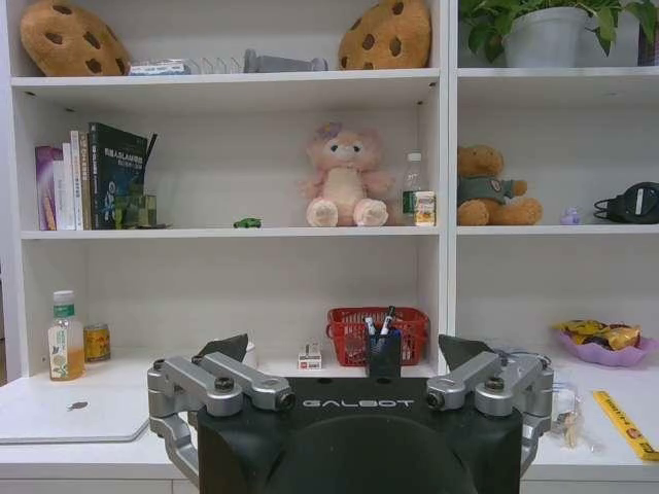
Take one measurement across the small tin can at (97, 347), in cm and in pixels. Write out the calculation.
True span ≈ 9.3 cm
Endpoints: (96, 325), (98, 361)
Span in the image = √((98 − 96)² + (361 − 325)²) = 36 px
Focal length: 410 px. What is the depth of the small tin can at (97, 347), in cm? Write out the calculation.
Depth = focal length × true span / span in the image = 410 × 9.3 / 36 = 105.9 cm
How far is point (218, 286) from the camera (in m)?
1.17
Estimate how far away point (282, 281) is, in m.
1.16
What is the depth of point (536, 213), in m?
0.93
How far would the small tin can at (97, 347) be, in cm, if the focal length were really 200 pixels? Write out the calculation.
Depth = focal length × true span / span in the image = 200 × 9.3 / 36 = 51.7 cm
